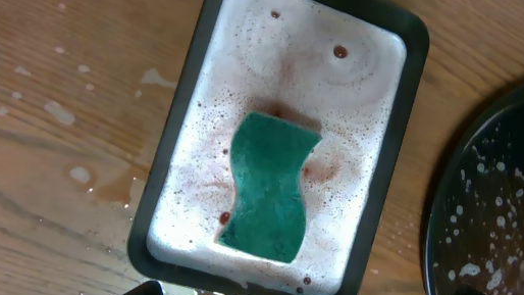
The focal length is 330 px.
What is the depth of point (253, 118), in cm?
27.3
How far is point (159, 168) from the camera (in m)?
0.27
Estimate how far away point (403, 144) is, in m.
0.33
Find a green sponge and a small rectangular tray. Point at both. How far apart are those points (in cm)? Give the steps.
Green sponge: pixel (271, 188), depth ≈ 27.7 cm
Small rectangular tray: pixel (172, 166), depth ≈ 27.6 cm
Gap across the image ≈ 8.5 cm
Depth gap = 27.7 − 27.6 = 0.1 cm
Straight-line distance = √(gap across the image² + depth gap²) = √(8.5² + 0.1²) = 8.5 cm
